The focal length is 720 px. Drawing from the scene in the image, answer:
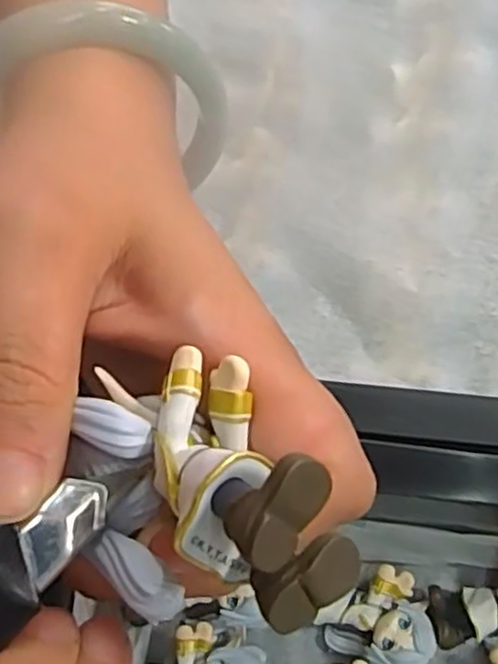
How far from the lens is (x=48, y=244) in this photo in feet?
0.424

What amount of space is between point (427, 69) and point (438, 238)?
0.086 meters

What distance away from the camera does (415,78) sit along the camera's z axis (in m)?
0.345

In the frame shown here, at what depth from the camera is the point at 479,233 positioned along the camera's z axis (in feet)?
1.000

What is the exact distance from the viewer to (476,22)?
1.142ft

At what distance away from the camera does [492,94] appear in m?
0.334

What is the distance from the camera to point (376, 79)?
348 millimetres

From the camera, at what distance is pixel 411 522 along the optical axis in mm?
275

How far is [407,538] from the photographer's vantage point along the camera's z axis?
0.917 feet

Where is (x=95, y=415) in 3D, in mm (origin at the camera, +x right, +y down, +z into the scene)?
(-25, 15, 125)

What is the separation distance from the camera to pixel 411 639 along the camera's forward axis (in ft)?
0.849

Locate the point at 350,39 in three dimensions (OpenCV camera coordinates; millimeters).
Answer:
(48, -129, 356)

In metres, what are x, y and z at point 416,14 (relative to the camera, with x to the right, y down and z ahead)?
(0.079, -0.142, 0.357)
